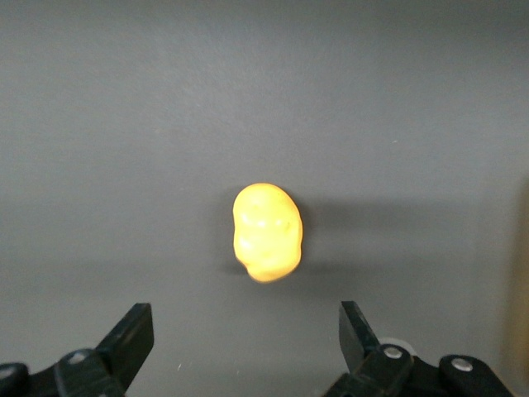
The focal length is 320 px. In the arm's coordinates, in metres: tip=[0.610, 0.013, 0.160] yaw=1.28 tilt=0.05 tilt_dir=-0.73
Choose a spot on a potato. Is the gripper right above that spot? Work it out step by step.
Potato: pixel (266, 232)
Where the gripper would land: (258, 254)
Error right in the picture ≈ 0.008 m
Error up in the picture ≈ 0.020 m
Picture right, in the arm's axes = (cos(yaw), sin(yaw)) = (cos(1.28), sin(1.28)) = (0.287, 0.958)
Picture up, in the arm's axes = (-sin(yaw), cos(yaw)) = (-0.958, 0.287)
Move = error right × picture right + error up × picture up = 0.008 × (0.287, 0.958) + 0.020 × (-0.958, 0.287) = (-0.017, 0.013) m
New position = tip + move = (0.610, 0.013) + (-0.017, 0.013) = (0.593, 0.026) m
Length of the move = √((-0.017)² + 0.013²) = 0.021 m
Lined up (within 0.02 m)? 0.021 ≥ 0.02, so no
